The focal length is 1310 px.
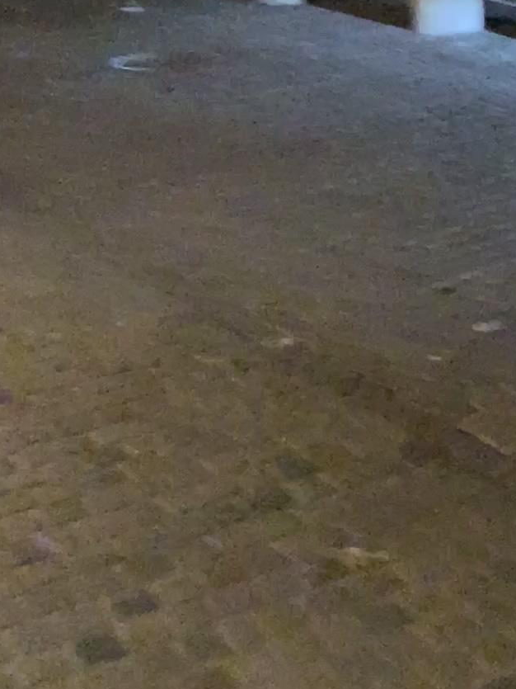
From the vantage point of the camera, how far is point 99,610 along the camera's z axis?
8.33 feet

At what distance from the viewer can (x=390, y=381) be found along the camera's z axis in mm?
3464

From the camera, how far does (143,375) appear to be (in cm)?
361

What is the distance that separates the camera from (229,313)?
402 cm

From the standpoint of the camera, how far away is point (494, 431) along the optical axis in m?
3.14

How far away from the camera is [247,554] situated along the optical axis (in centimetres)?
270

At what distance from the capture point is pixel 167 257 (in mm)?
4547

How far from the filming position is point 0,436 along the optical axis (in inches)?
130

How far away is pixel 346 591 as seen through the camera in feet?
8.36

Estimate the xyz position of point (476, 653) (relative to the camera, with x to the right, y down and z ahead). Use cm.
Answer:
(39, 55, 233)
